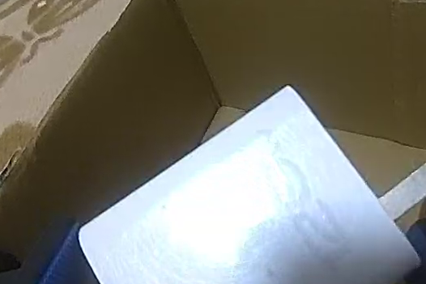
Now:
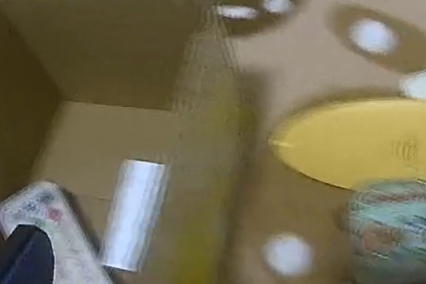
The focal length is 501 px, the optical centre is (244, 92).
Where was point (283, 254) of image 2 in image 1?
out of view
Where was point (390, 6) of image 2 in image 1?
out of view
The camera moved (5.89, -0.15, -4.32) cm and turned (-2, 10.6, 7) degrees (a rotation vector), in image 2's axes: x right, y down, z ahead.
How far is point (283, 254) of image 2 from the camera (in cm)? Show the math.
Match in image 1: out of view, so can't triangulate
Depth ≈ 26.0 cm
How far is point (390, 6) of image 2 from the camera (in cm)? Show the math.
Match in image 1: out of view, so can't triangulate
Depth ≈ 35.1 cm
